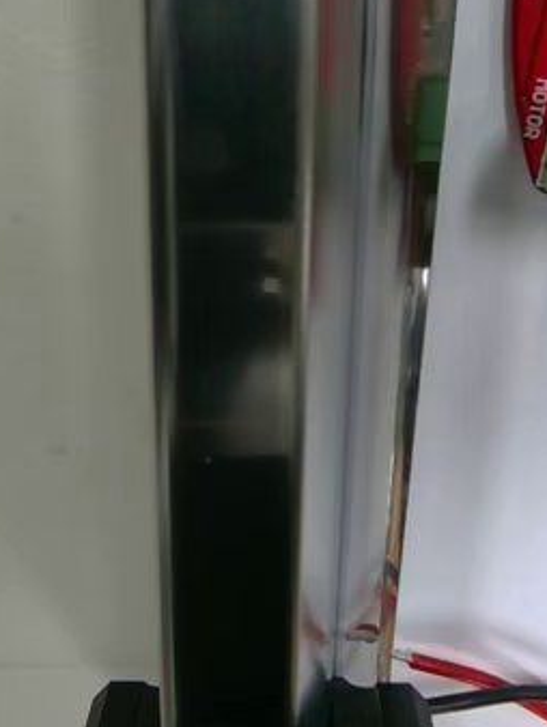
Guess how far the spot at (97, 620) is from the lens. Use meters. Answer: 0.110
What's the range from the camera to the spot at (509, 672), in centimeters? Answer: 11.1
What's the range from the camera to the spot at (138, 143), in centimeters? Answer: 8.7
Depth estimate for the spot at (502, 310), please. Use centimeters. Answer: 9.3
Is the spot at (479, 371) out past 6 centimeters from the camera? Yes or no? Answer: Yes.
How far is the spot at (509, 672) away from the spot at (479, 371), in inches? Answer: 1.6
